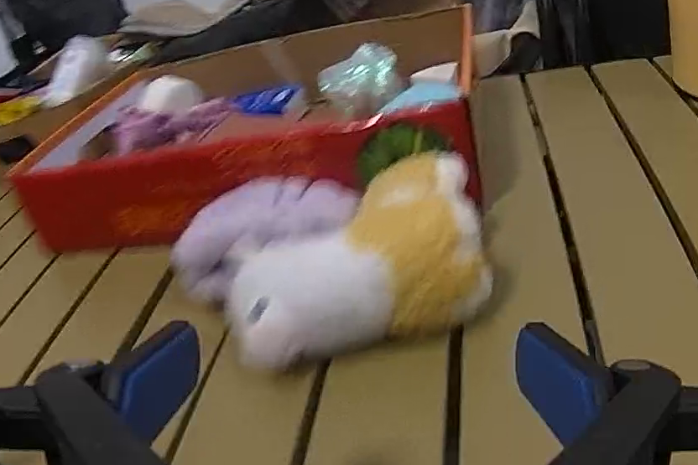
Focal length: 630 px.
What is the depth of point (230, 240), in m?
0.311
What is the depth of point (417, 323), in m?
0.258
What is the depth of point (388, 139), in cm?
33.4
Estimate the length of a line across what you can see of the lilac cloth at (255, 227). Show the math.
Physical size ≈ 9.8 cm
Edge pixels: (178, 277), (329, 180)
Size in the image = √((329 − 178)² + (277 − 180)²) = 179 px
